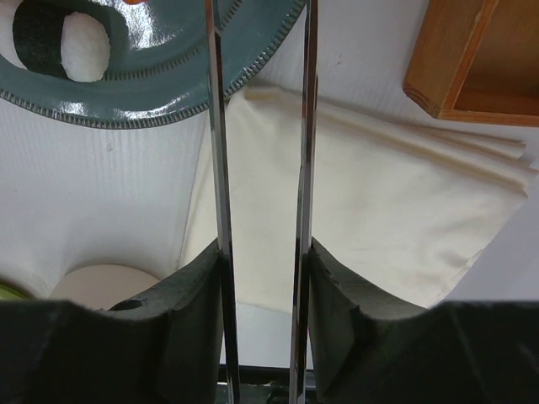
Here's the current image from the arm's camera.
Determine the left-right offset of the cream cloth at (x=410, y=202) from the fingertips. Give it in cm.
10.3 centimetres right
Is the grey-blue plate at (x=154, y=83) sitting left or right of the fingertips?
left
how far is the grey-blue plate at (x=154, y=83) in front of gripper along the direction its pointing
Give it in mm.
86 millimetres
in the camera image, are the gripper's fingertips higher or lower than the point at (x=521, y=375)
higher
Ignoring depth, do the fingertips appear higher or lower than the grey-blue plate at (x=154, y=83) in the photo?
lower
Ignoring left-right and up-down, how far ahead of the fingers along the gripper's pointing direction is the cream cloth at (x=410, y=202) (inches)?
2.6 inches
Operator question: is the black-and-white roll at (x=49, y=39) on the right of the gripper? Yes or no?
no
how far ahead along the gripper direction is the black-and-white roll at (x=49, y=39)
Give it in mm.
70 millimetres
